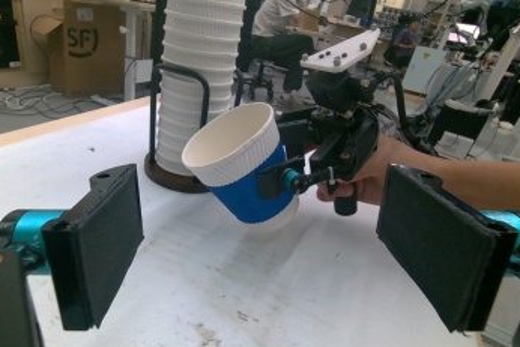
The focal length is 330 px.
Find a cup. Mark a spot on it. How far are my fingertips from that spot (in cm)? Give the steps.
Where the fingertips would meet: at (259, 201), depth ≈ 11.4 cm
Cup: at (245, 123), depth ≈ 28.0 cm
Forward = object depth - fingertip depth = 28.0 - 11.4 = 16.6 cm
Right of the fingertips ≈ 0.3 cm
Down from the fingertips ≈ -5.5 cm
Total distance = √(forward² + right² + down²) = √(16.6² + 0.3² + (-5.5)²) = 17.5 cm
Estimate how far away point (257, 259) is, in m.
0.285
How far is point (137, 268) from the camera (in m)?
0.254
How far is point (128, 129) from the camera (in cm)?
48.5
